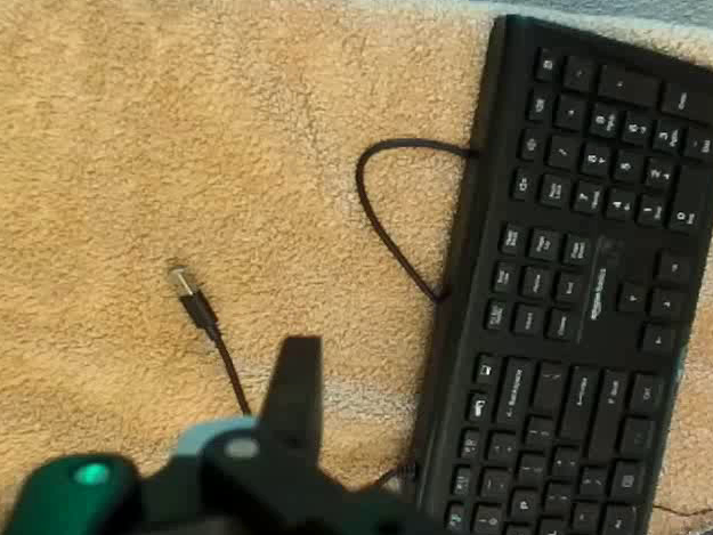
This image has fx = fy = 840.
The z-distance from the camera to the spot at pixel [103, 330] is 15 inches.
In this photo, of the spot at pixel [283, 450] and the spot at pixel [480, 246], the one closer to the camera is the spot at pixel [283, 450].
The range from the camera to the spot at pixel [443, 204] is 16 inches.
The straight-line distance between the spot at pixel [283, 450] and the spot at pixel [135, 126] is 11 inches.
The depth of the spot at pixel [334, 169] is 16 inches.
